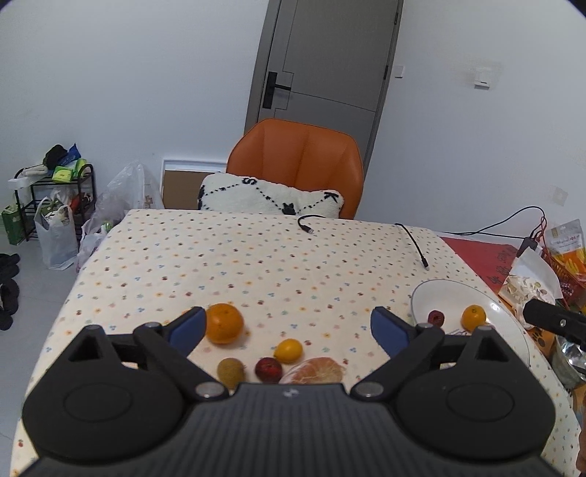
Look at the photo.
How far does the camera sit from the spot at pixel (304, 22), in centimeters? 126.0 centimeters
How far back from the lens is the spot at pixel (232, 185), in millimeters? 865 millimeters
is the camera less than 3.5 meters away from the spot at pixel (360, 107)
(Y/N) Y
